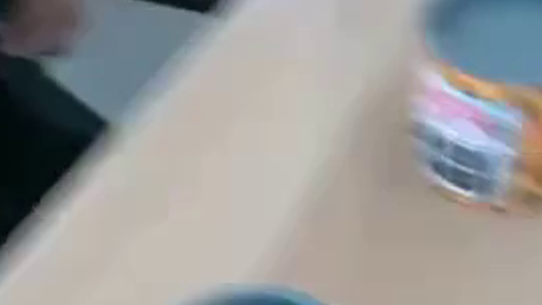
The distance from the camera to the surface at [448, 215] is 0.224 metres.
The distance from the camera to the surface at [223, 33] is 0.315 metres.
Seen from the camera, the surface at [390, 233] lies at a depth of 0.222 metres.
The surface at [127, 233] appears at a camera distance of 0.237 metres.
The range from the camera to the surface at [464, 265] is 0.209 metres.
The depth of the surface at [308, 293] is 0.207 metres.
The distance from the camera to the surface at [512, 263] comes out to 0.208 metres.
